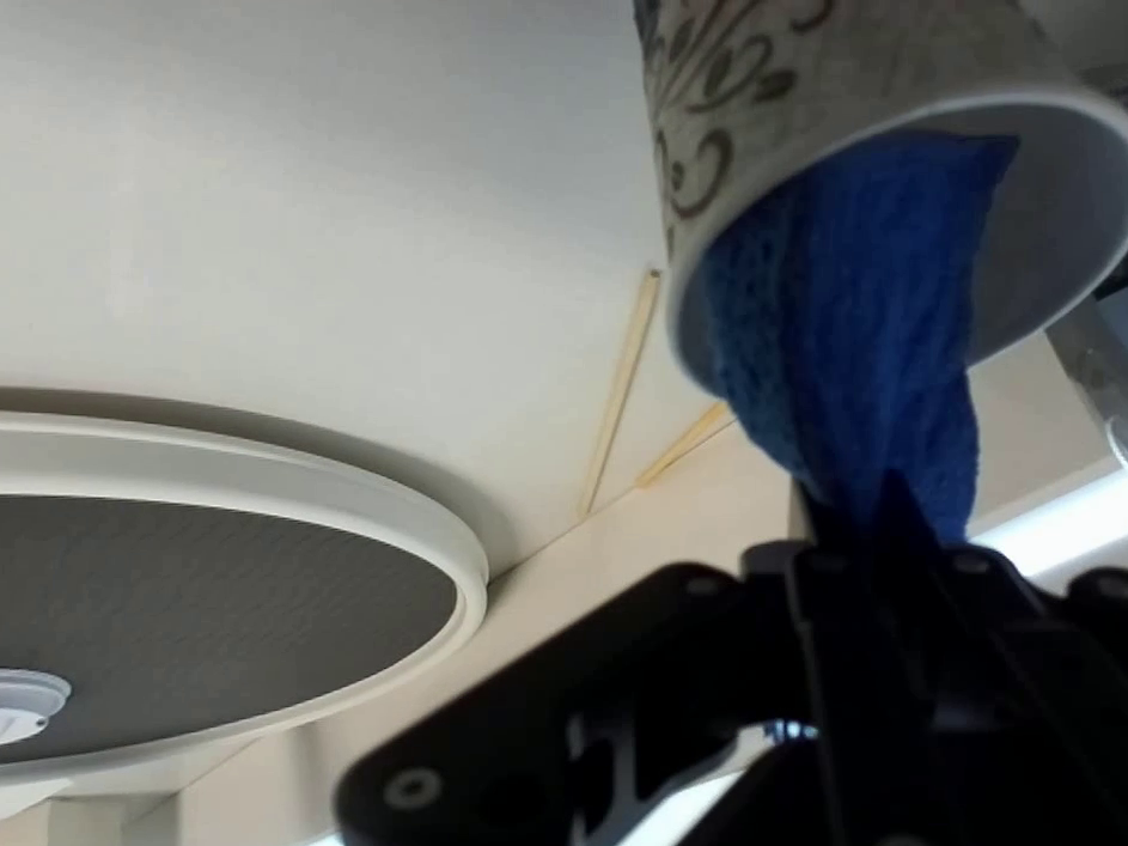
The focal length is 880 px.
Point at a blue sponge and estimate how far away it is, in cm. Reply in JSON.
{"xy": [836, 273], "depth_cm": 14.1}
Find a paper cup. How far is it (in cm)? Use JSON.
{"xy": [782, 75], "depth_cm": 13.4}
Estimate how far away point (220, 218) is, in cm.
25.5
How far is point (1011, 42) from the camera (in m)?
0.13
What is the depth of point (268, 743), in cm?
77.5
